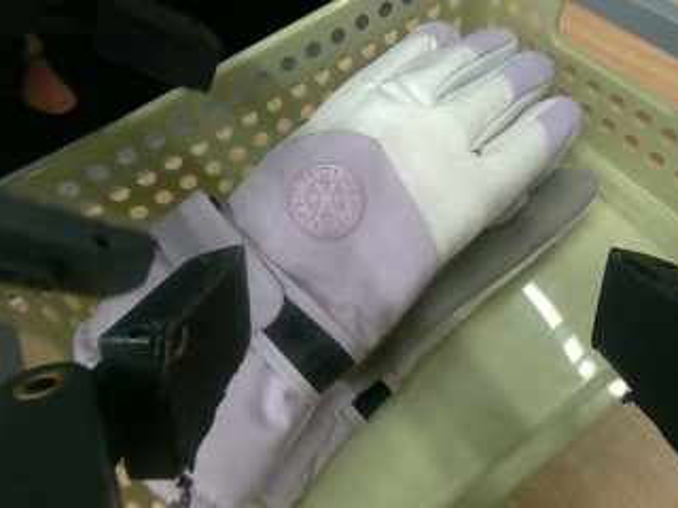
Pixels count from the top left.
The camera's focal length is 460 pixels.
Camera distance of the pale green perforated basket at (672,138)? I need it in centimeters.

19.8 cm

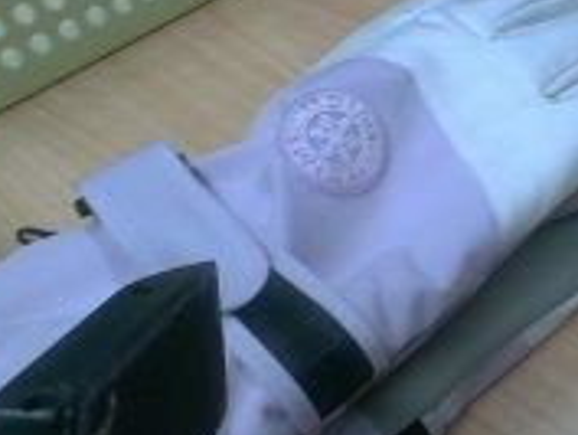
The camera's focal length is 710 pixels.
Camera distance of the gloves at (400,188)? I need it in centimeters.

18.7 cm

